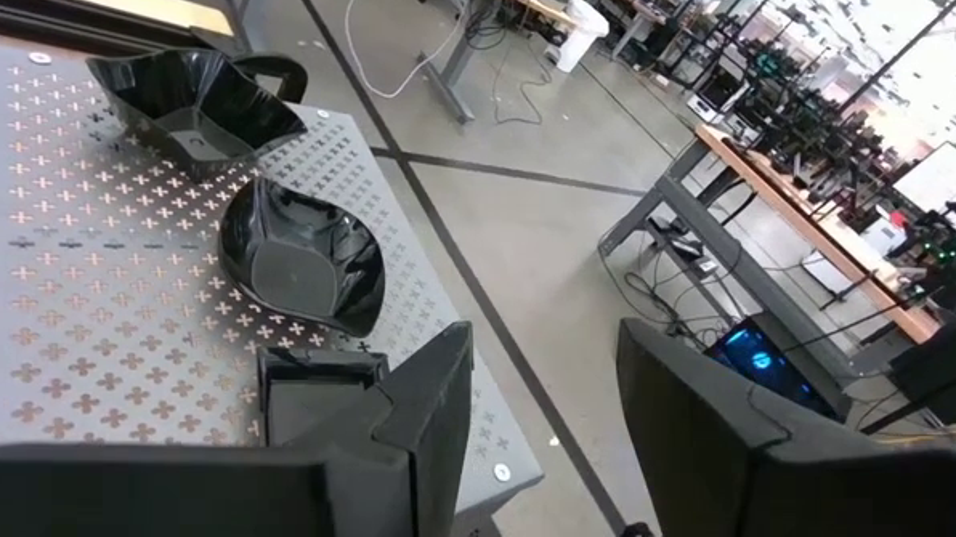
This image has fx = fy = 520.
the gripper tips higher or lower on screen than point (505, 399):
Higher.
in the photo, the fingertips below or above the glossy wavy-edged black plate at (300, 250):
Below.
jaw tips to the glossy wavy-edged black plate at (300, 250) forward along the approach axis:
163 millimeters.
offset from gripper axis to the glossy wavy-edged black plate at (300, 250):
Left 112 millimeters, down 41 millimeters.
